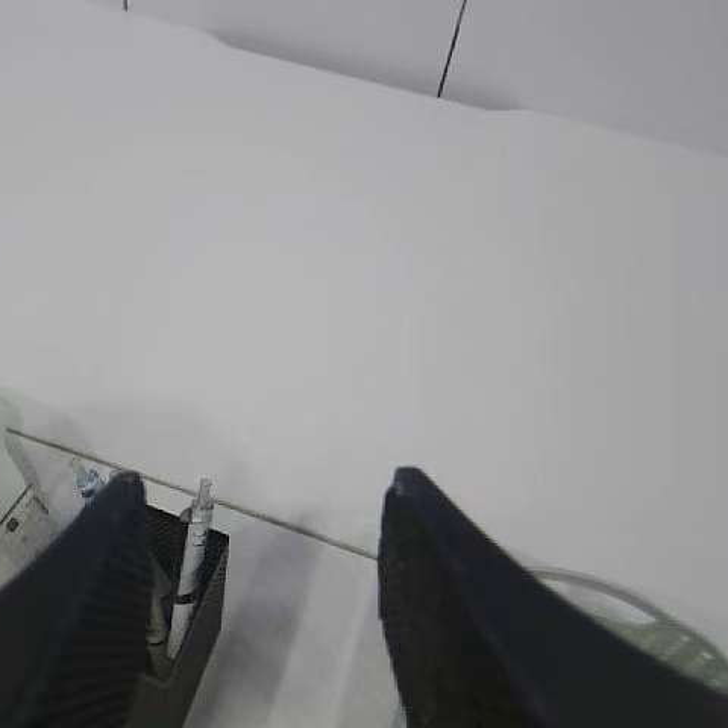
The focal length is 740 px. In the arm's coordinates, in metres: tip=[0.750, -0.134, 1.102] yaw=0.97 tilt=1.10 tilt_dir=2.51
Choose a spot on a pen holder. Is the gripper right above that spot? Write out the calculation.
Pen holder: at (193, 639)
Spot straight below the gripper: below the image
Error right in the image ~ -0.012 m
Error up in the image ~ 0.048 m
Image right, in the arm's axes = (cos(yaw), sin(yaw)) = (cos(0.97), sin(0.97)) = (0.565, 0.825)
Image up, in the arm's axes = (-sin(yaw), cos(yaw)) = (-0.825, 0.565)
Move = error right * image right + error up * image up = -0.012 * (0.565, 0.825) + 0.048 * (-0.825, 0.565) = (-0.046, 0.017) m
Target = tip + move = (0.750, -0.134) + (-0.046, 0.017) = (0.704, -0.117) m
Length of the move = sqrt((-0.046)**2 + 0.017**2) = 0.049 m
Lined up (within 0.02 m)? 0.049 >= 0.02, so no
